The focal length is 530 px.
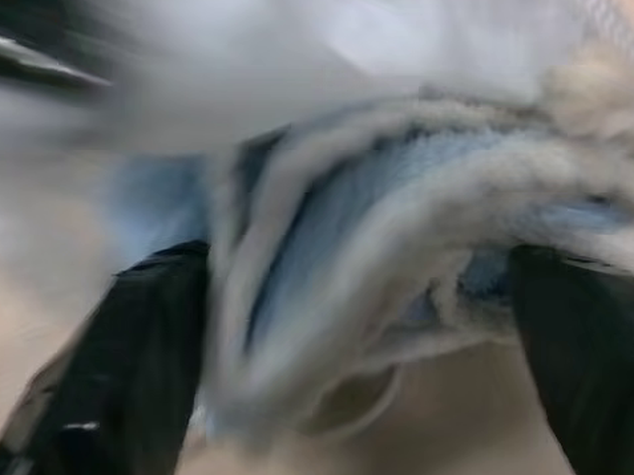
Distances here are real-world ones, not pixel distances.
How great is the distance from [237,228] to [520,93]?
5.2cm

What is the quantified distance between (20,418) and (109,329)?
14 millimetres

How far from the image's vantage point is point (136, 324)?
0.068 m

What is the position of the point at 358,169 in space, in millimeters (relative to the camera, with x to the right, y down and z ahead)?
(7, -11, 83)

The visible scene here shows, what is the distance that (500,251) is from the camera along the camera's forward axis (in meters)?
0.094

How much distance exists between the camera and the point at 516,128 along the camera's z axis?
0.088m

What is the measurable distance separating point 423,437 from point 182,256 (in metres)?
0.078

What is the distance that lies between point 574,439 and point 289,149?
0.060m

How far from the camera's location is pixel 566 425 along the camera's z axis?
3.14 inches

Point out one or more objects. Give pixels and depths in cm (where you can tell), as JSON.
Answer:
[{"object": "small light-blue fluffy towel", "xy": [418, 240], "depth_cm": 7.9}, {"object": "thin white cords", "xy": [610, 15]}]

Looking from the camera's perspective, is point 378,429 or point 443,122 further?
point 378,429

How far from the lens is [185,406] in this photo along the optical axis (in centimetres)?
7.7

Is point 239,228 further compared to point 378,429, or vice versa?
point 378,429

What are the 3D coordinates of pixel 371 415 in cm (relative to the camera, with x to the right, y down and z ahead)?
(1.4, 4.5, 13.3)

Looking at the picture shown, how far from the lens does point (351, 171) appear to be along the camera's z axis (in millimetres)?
83

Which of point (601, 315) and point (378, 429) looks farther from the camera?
point (378, 429)

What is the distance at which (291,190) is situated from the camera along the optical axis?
80mm

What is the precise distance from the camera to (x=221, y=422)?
0.298ft
